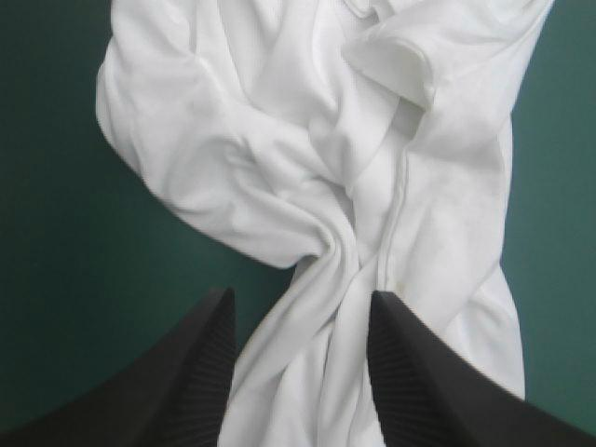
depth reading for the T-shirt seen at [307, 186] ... 0.24 m
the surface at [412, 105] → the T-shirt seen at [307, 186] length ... 0.07 m
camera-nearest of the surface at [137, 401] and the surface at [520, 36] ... The surface at [137, 401]
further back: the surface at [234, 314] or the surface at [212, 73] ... The surface at [212, 73]
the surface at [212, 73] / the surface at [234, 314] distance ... 0.15 m
